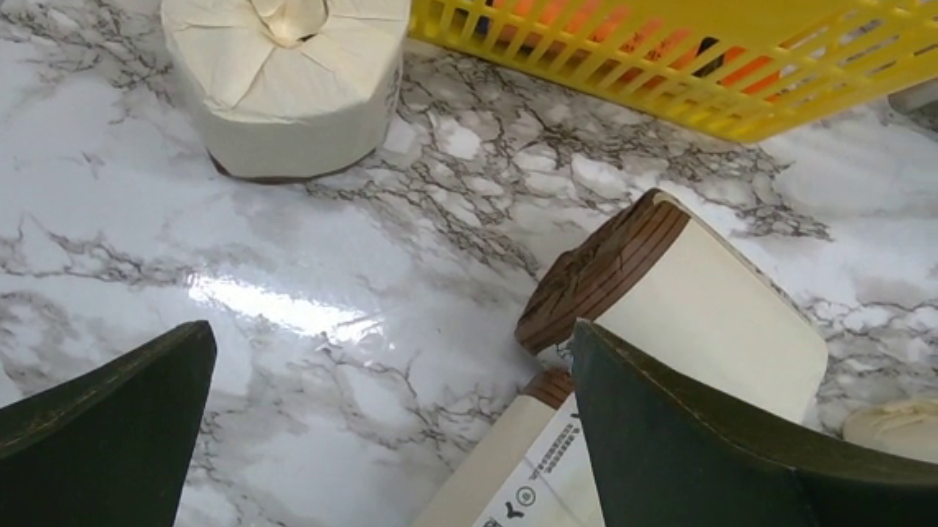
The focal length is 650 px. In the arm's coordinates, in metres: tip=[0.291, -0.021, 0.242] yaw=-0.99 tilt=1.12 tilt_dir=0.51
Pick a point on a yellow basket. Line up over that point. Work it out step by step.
Yellow basket: at (728, 0)
Going straight down, the gripper lands at: (348, 384)
Offset right in the image: about 0.157 m
Offset up in the image: about 0.160 m
Image right, in the arm's axes = (cos(yaw), sin(yaw)) = (cos(-0.99), sin(-0.99)) = (0.549, -0.836)
Image up, in the arm's axes = (-sin(yaw), cos(yaw)) = (0.836, 0.549)
Move = offset right * image right + offset up * image up = 0.157 * (0.549, -0.836) + 0.160 * (0.836, 0.549) = (0.220, -0.043) m
Goal = tip + move = (0.291, -0.021) + (0.220, -0.043) = (0.511, -0.064) m
Length of the move = sqrt(0.220^2 + (-0.043)^2) = 0.224 m
Already lined up (within 0.02 m)? 0.224 >= 0.02, so no
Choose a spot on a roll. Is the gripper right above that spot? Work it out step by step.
Roll: at (286, 4)
Going straight down, the gripper lands at: (348, 384)
Offset right in the image: about -0.036 m
Offset up in the image: about 0.164 m
Image right, in the arm's axes = (cos(yaw), sin(yaw)) = (cos(-0.99), sin(-0.99)) = (0.549, -0.836)
Image up, in the arm's axes = (-sin(yaw), cos(yaw)) = (0.836, 0.549)
Move = offset right * image right + offset up * image up = -0.036 * (0.549, -0.836) + 0.164 * (0.836, 0.549) = (0.117, 0.120) m
Goal = tip + move = (0.291, -0.021) + (0.117, 0.120) = (0.408, 0.099) m
Length of the move = sqrt(0.117^2 + 0.120^2) = 0.168 m
Lined up (within 0.02 m)? 0.168 >= 0.02, so no
